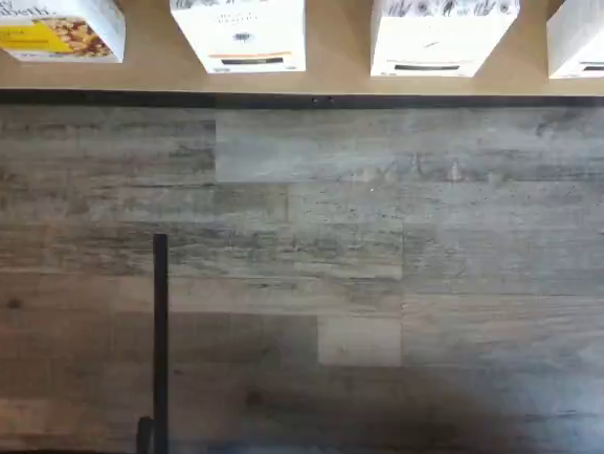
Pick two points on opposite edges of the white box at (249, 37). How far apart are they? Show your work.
Real span: about 12.3 cm
Endpoints: (185, 37), (305, 37)
Apparent span = 305 - 185 = 120 px
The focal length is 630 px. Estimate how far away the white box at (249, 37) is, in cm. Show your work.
Distance from the camera = focal length * real span / apparent span = 630 * 12.3 / 120 = 64.6 cm
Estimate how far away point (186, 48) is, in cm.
77.0
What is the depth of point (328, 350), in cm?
81.8
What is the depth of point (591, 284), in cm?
79.6
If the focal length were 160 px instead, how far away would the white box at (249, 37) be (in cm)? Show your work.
Distance from the camera = focal length * real span / apparent span = 160 * 12.3 / 120 = 16.4 cm
